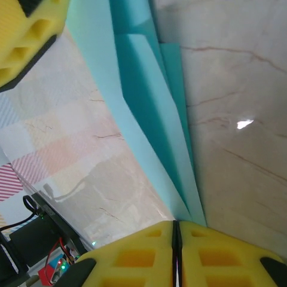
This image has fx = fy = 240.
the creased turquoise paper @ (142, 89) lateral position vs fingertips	0.4 in left
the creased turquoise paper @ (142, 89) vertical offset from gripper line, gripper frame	2.2 in up
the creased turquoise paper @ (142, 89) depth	2.6 in
